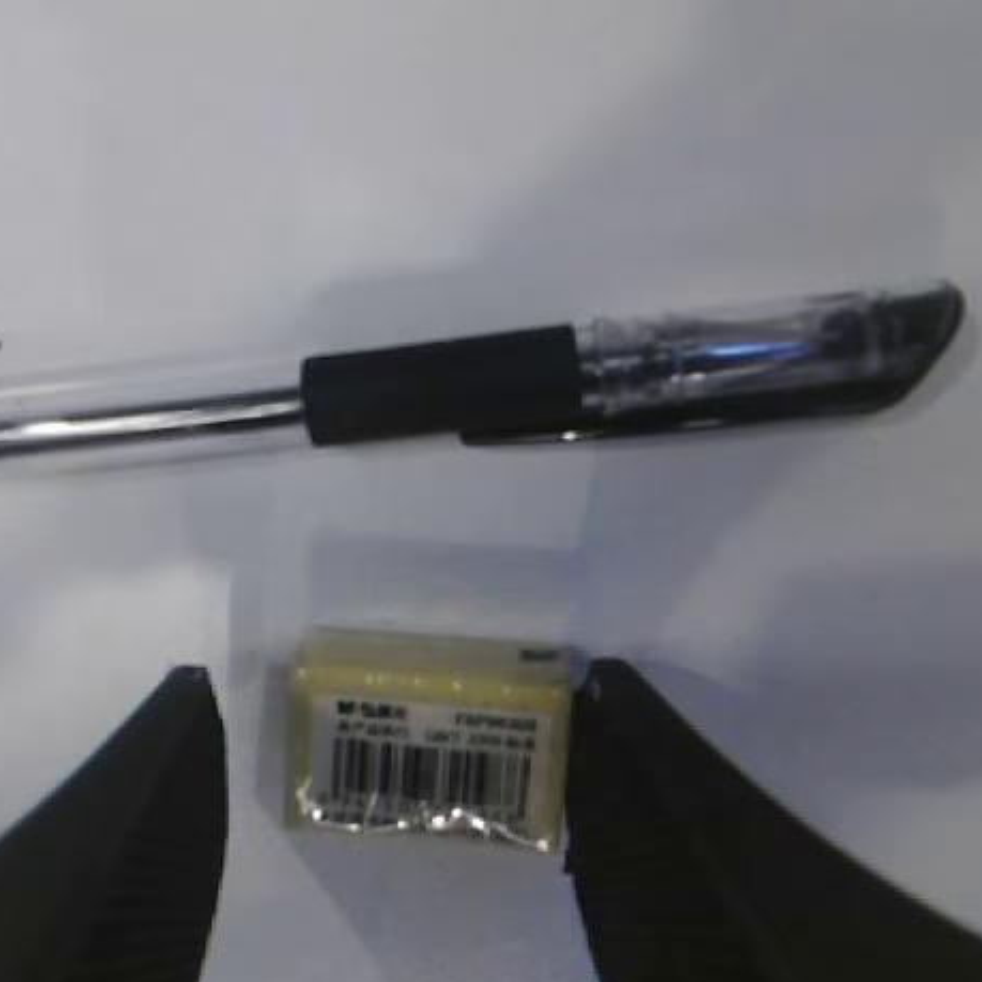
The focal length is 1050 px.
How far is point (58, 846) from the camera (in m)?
0.080
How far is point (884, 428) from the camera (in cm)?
11.8
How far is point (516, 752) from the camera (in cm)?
11.6
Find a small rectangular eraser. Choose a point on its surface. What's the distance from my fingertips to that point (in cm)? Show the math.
Where the fingertips would meet: at (391, 693), depth: about 12.1 cm
Small rectangular eraser: at (428, 739), depth: about 11.7 cm
Forward = object depth - fingertip depth = 11.7 - 12.1 = -0.4 cm
Right of the fingertips: about 0.4 cm
Down from the fingertips: about 0.4 cm
Straight-line distance = sqrt(forward^2 + right^2 + down^2) = sqrt((-0.4)^2 + 0.4^2 + 0.4^2) = 0.7 cm
